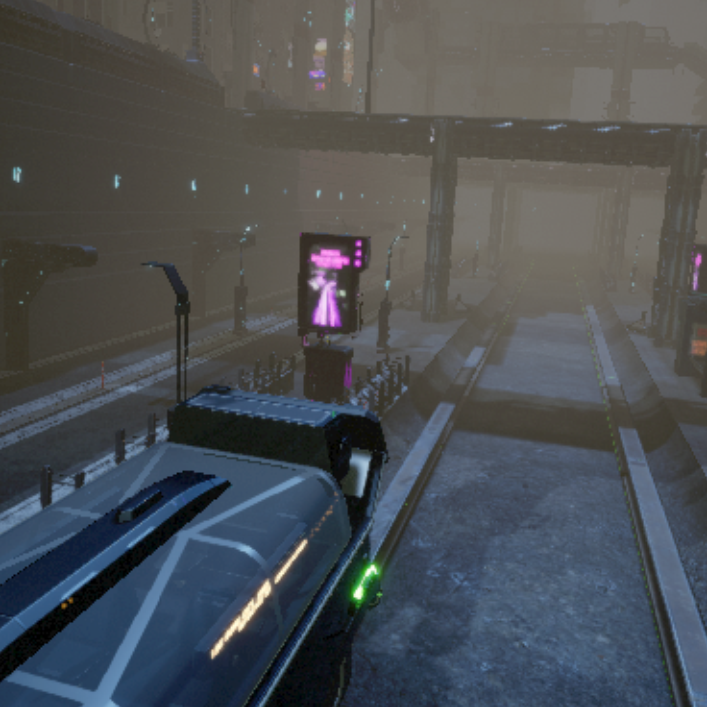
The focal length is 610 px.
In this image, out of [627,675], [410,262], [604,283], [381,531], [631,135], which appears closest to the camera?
[627,675]

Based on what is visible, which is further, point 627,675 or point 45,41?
point 45,41

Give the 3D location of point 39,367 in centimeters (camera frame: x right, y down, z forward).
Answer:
(-1199, 39, 2525)

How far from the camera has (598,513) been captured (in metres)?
17.4

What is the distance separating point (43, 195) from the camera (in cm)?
2518

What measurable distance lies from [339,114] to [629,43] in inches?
2044

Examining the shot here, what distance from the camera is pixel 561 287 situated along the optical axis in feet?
215

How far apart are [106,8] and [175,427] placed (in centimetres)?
4116

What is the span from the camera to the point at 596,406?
87.1ft

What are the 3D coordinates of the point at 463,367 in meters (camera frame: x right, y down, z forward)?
(5.36, 0.58, 29.04)

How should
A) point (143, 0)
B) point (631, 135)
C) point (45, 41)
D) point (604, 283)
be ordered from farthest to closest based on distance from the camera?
point (604, 283) → point (143, 0) → point (631, 135) → point (45, 41)

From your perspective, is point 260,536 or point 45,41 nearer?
point 260,536

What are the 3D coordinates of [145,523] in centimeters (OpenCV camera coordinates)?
(-173, 140, 558)

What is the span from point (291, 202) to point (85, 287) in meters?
21.7

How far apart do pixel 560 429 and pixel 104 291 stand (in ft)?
68.4

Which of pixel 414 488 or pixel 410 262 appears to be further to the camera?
pixel 410 262

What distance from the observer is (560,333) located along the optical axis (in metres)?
41.4

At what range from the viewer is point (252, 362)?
27231mm

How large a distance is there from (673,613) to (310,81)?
69.0m

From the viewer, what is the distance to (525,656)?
12116 millimetres

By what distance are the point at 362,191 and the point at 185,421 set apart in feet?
187

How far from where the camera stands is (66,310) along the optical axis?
27.4m

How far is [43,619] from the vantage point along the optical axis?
14.8 feet
